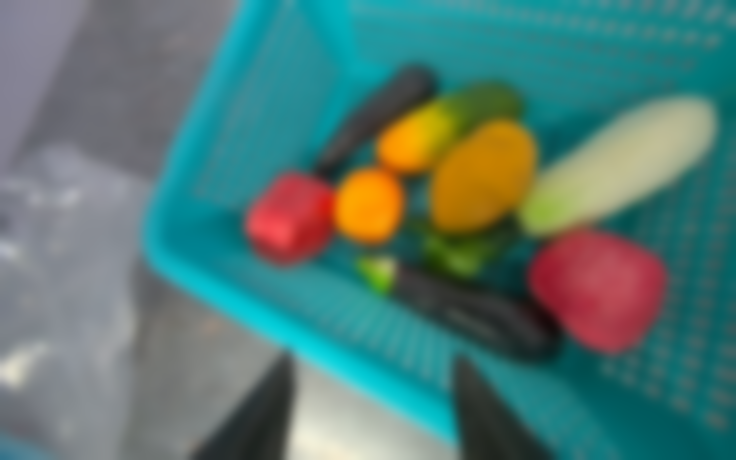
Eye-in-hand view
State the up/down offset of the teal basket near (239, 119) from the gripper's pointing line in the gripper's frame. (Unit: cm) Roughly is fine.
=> 6 centimeters up
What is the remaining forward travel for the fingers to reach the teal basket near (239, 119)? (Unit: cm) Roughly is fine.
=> 15 centimeters
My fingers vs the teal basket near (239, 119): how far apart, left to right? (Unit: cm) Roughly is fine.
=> 10 centimeters left
